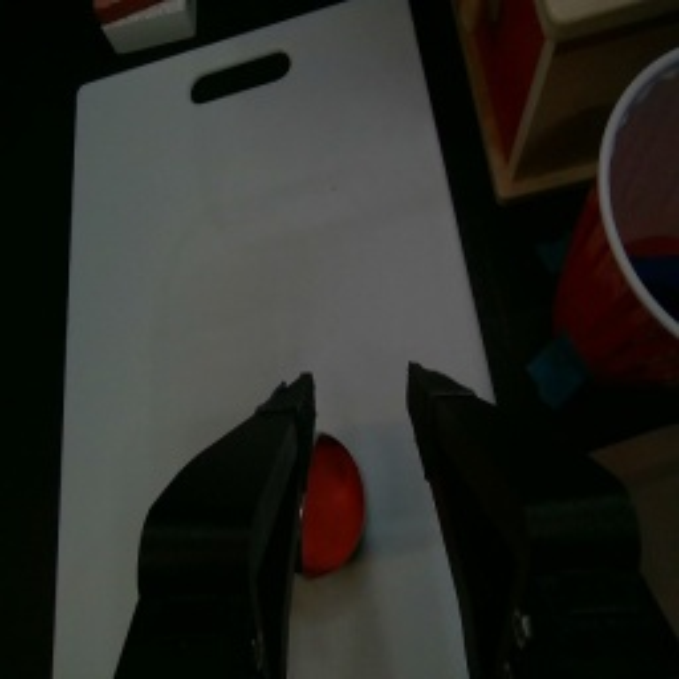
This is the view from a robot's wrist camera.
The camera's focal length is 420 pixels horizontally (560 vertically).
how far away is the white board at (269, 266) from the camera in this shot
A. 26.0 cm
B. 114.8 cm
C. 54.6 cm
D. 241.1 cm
A
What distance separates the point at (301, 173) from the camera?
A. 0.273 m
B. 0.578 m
A
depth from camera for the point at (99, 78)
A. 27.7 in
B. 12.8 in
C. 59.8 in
B
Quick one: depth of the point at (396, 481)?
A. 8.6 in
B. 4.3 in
A
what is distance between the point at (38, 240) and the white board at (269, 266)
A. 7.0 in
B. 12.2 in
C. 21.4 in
A
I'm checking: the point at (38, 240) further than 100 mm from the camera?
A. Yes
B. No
A
